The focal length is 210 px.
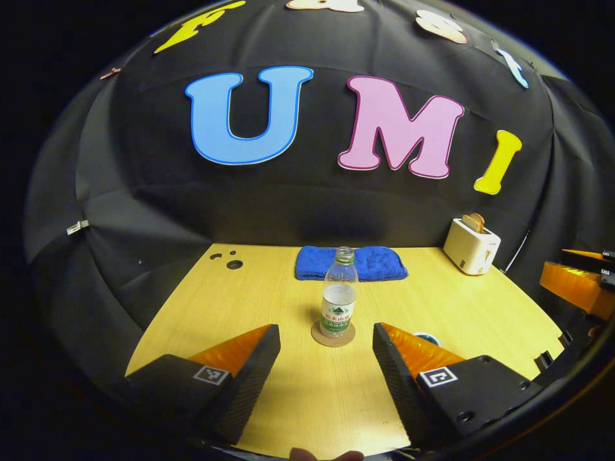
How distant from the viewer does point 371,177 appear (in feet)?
1.80

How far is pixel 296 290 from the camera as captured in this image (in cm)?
54.0

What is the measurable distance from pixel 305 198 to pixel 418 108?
445 mm

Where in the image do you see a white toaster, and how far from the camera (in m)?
(472, 244), 0.535 m

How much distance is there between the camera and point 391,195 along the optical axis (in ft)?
1.93

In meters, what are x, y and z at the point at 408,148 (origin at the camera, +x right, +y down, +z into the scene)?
(0.270, -0.262, 0.484)

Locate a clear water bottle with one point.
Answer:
(339,300)

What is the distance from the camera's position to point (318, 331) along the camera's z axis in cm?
40.2

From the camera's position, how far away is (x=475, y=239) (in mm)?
522

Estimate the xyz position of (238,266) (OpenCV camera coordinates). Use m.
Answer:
(-0.224, 0.127, 0.636)

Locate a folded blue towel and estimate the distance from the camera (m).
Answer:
(379, 264), 0.607 m

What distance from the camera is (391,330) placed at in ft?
0.41

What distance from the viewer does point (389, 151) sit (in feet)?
1.63

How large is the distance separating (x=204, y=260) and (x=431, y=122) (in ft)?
2.84

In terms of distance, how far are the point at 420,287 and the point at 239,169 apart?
2.125ft

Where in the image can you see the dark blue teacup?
(426,335)

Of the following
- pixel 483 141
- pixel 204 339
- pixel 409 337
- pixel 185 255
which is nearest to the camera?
pixel 409 337

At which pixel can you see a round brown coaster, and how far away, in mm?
(334, 342), 369 mm

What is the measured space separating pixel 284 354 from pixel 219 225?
506 mm

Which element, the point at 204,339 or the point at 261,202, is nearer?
the point at 204,339

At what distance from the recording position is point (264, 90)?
399 mm

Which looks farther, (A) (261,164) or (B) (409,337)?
(A) (261,164)

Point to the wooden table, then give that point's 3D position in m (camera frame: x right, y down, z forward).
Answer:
(239,301), at (-0.179, 0.203, 0.488)
